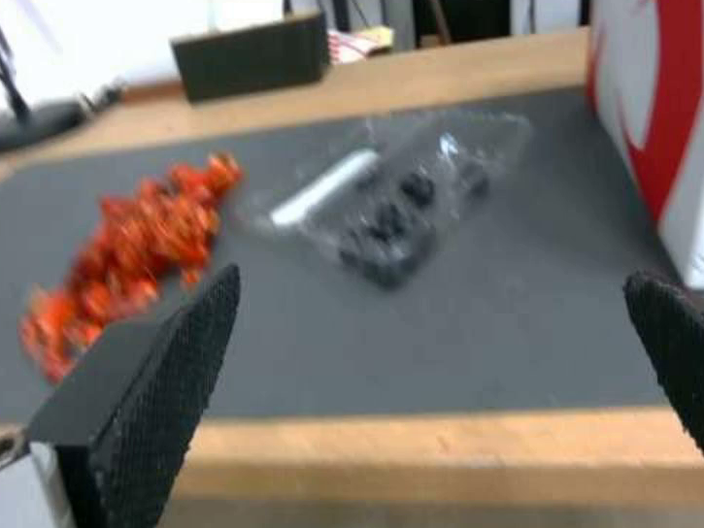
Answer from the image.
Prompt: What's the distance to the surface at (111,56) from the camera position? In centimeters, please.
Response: 92.2 centimeters

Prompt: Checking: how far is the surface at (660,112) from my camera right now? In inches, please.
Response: 10.8 inches

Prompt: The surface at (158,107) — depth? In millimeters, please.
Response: 794 millimeters

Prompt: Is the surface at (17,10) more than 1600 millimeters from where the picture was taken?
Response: no

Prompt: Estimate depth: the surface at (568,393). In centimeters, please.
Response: 22.9 centimeters

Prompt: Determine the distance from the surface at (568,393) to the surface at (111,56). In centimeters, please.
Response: 95.6 centimeters

